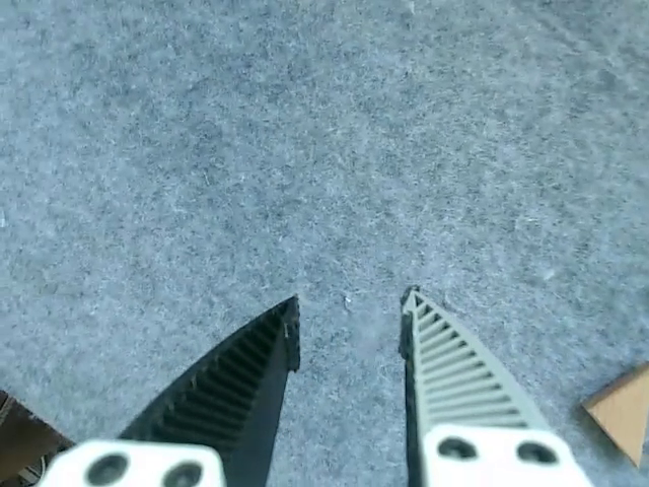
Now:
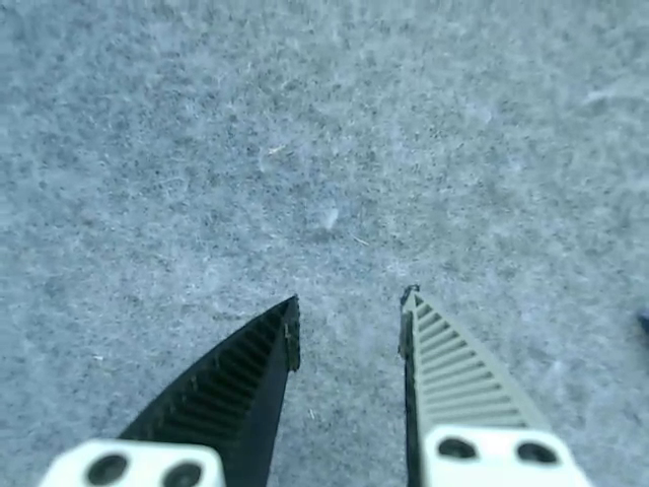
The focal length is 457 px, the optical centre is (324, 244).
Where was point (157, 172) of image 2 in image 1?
[447, 202]
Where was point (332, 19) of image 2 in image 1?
[598, 160]
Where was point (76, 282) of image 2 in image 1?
[358, 246]
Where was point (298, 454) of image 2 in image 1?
hidden
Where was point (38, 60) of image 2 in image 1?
[409, 109]
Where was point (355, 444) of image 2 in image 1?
hidden
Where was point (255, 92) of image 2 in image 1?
[532, 181]
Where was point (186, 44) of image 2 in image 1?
[504, 137]
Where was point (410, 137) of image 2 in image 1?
[614, 244]
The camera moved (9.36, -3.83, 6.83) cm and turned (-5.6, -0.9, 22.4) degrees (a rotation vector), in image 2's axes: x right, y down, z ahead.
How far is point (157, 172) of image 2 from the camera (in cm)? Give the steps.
In image 1: (447, 202)
Lens distortion: small
Corrected for the turn = (447, 202) rotated by (5.6, 0.9, -22.4) degrees = (422, 111)
Shift in x = 422 - 157 = 265 px
Pixels from centre = 422 - 324 = 98 px
Depth = (focal length * move right - pixels from centre * move ahead) / shift = (457 * 9.36 - 98 * 6.83) / 265 = (4277.52 - 669.34) / 265 = 3608.18 / 265 = 13.6 cm
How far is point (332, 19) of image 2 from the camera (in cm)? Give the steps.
In image 1: (598, 160)
Lens distortion: small
Corrected for the turn = (598, 160) rotated by (5.6, 0.9, -22.4) degrees = (553, 8)
Shift in x = 553 - 332 = 221 px
Pixels from centre = 553 - 324 = 229 px
Depth = (focal length * move right - pixels from centre * move ahead) / shift = (457 * 9.36 - 229 * 6.83) / 221 = (4277.52 - 1564.07) / 221 = 2713.45 / 221 = 12.3 cm
